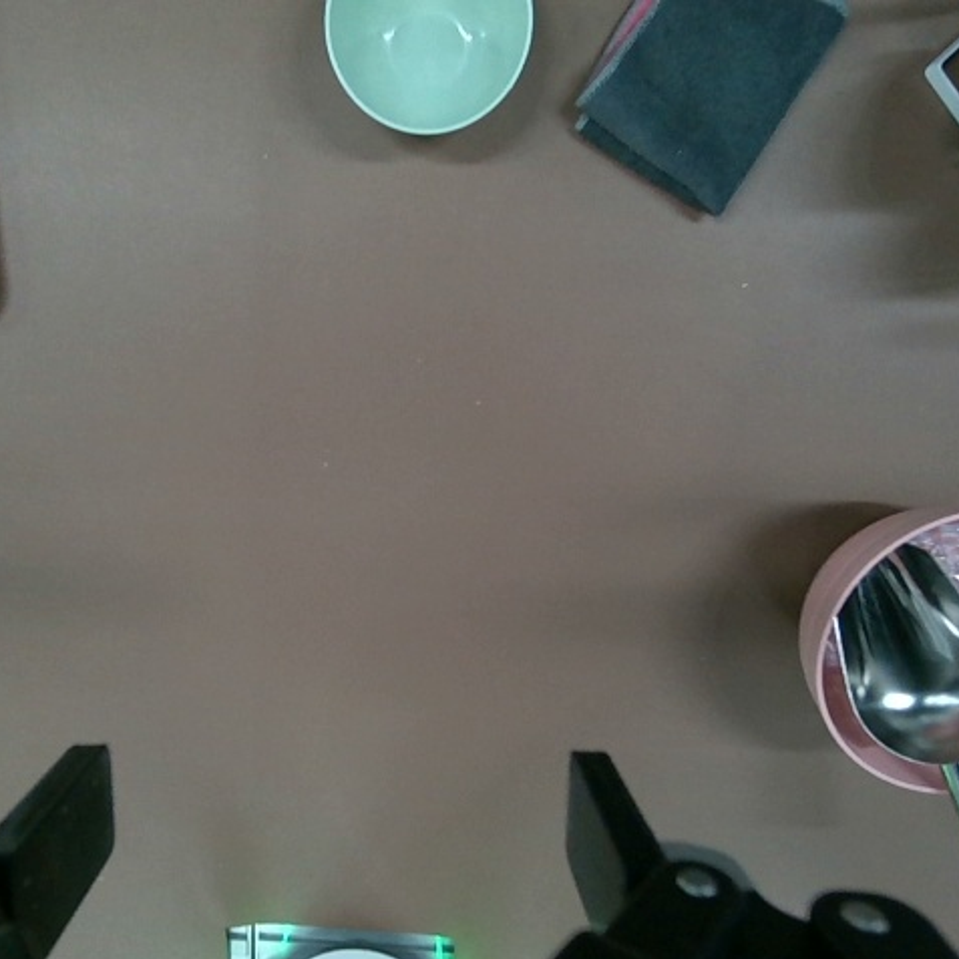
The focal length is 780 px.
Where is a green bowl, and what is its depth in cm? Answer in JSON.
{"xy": [427, 65], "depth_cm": 48.6}
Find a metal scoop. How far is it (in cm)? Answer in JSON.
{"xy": [931, 684], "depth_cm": 50.7}
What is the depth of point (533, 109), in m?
0.501
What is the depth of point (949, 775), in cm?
49.2
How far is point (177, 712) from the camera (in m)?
0.615
